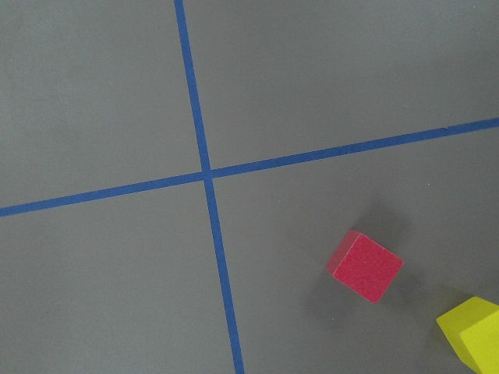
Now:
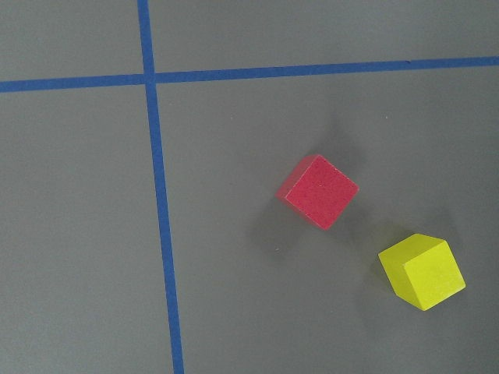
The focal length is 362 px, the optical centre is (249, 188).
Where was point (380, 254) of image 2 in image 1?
[437, 319]
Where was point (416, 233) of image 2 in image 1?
[474, 296]
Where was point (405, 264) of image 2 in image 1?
[460, 334]
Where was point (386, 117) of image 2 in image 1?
[428, 184]
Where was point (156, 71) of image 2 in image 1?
[212, 168]
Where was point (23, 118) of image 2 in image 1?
[110, 218]
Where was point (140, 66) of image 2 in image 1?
[198, 166]
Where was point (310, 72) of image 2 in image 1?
[348, 151]
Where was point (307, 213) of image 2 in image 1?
[355, 289]
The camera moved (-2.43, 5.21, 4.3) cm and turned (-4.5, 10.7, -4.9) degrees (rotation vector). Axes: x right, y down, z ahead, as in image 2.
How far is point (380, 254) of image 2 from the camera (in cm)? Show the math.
Same point in image 1: (437, 319)
Lens distortion: small
With the camera's turn undone = (437, 319) rotated by (4.5, -10.7, 4.9) degrees = (345, 291)
Disparity in y = 291 - 254 = 37 px
Pixels from centre = 291 - 188 = 103 px
Depth = (focal length * move down - pixels from centre * move ahead) / disparity = (362 * 5.21 - 103 * 4.3) / 37 = (1886.02 - 442.9) / 37 = 1443.12 / 37 = 39.0 cm
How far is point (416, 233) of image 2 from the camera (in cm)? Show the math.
Same point in image 1: (474, 296)
Lens distortion: small
With the camera's turn undone = (474, 296) rotated by (4.5, -10.7, 4.9) degrees = (378, 272)
Disparity in y = 272 - 233 = 39 px
Pixels from centre = 272 - 188 = 84 px
Depth = (focal length * move down - pixels from centre * move ahead) / disparity = (362 * 5.21 - 84 * 4.3) / 39 = (1886.02 - 361.2) / 39 = 1524.82 / 39 = 39.1 cm
